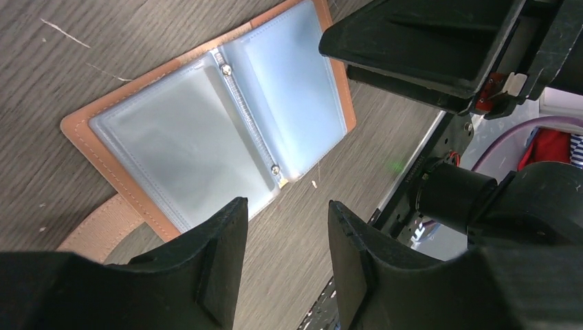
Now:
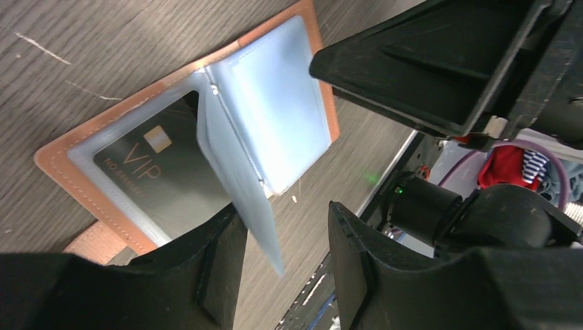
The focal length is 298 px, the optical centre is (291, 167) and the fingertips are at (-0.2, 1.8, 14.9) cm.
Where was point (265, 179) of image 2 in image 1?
[280, 164]
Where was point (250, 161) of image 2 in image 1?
[264, 145]
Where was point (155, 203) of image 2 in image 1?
[173, 178]
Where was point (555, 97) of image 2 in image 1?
[578, 46]
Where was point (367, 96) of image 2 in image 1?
[375, 66]
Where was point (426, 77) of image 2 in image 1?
[437, 39]
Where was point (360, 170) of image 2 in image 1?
[382, 155]
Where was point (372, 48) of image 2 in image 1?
[378, 19]
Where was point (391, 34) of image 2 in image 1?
[396, 2]
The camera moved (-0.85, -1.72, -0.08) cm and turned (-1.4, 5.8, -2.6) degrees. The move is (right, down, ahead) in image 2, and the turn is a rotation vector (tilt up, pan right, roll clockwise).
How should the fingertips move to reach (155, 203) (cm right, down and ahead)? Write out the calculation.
Same point in image 1: (173, 178)
Lens distortion: small
Without the rotation = (173, 178) rotated by (1.4, -5.8, 2.6) degrees = (136, 165)
Parallax in y = 165 - 203 = -38 px
Pixels from centre = 165 - 167 = -2 px
Depth = (focal length * move down - pixels from centre * move ahead) / parallax = (298 * (-1.72) - (-2) * (-0.08)) / (-38) = (-512.56 - 0.16) / (-38) = -512.72 / (-38) = 13.5 cm
Right of the camera = (x - centre x) * depth / focal length = (155 - 291) * 13.5 / 298 = -6.2 cm
Down from the camera = (y - centre y) * depth / focal length = (203 - 167) * 13.5 / 298 = 1.6 cm
From the fingertips = (right, down, depth) - fingertips = (-6.2, 1.6, 13.5) - (-0.2, 1.8, 14.9) = (-6.0, -0.2, -1.4) cm
Is that point where the fingertips would close? no
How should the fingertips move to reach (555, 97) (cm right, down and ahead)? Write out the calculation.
Same point in image 1: (578, 46)
Lens distortion: small
Without the rotation = (578, 46) rotated by (1.4, -5.8, 2.6) degrees = (532, 60)
Parallax in y = 60 - 97 = -37 px
Pixels from centre = 60 - 167 = -107 px
Depth = (focal length * move down - pixels from centre * move ahead) / parallax = (298 * (-1.72) - (-107) * (-0.08)) / (-37) = (-512.56 - 8.56) / (-37) = -521.12 / (-37) = 14.1 cm
Right of the camera ≈ 12.7 cm
Down from the camera ≈ -3.3 cm
From the fingertips = (right, down, depth) - fingertips = (12.7, -3.3, 14.1) - (-0.2, 1.8, 14.9) = (12.9, -5.1, -0.8) cm
Is that point where the fingertips would close? no
